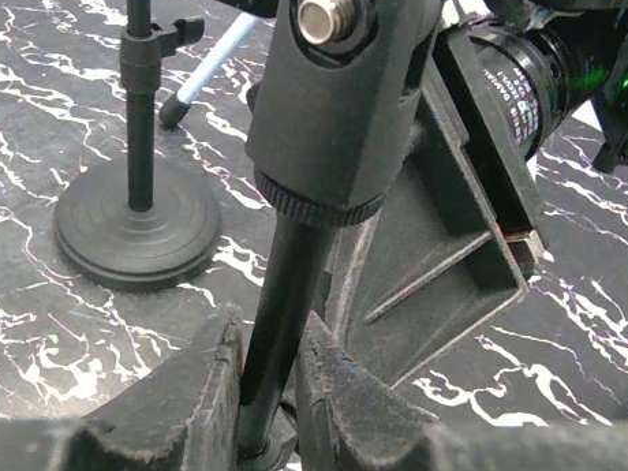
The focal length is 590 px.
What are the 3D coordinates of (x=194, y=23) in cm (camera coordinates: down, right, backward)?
(-11.3, -6.4, -31.5)

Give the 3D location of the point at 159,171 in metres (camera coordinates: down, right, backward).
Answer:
(-0.046, -0.111, -0.418)

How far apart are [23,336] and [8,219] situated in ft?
0.311

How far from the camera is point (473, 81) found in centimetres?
17.9

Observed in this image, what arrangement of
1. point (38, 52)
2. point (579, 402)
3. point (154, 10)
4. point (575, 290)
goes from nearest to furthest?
point (579, 402) → point (575, 290) → point (38, 52) → point (154, 10)

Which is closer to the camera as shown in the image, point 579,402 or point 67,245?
point 67,245

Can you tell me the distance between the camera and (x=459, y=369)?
0.388 m

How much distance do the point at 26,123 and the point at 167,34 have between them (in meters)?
0.207

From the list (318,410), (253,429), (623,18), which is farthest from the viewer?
(623,18)

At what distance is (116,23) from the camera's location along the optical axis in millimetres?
566

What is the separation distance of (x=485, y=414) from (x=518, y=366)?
0.159 feet

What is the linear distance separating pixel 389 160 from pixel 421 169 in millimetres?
90

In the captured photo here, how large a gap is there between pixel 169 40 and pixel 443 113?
0.615 feet

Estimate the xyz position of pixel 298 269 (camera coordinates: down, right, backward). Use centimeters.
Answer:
(0.6, -0.3, -10.3)

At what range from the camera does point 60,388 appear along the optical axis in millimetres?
315

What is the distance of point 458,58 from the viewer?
17.6cm

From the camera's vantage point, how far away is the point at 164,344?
34.9cm

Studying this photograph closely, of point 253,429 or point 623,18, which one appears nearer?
point 253,429

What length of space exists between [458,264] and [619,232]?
398 millimetres

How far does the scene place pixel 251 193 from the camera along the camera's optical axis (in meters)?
0.451

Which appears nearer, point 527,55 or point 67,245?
point 527,55

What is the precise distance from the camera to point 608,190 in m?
0.561

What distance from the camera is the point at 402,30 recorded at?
0.078m
